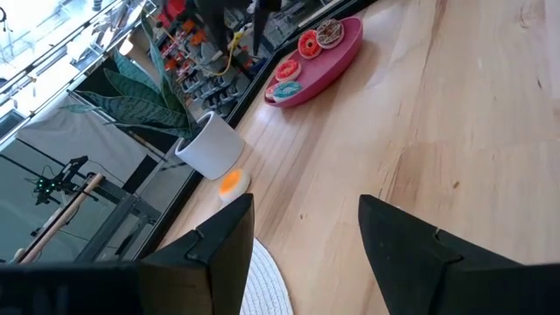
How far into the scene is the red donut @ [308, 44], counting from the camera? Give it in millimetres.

519 mm

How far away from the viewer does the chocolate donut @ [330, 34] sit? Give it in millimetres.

480 mm

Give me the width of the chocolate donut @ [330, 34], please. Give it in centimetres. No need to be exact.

5 cm

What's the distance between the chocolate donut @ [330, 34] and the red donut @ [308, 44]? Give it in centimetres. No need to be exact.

5 cm

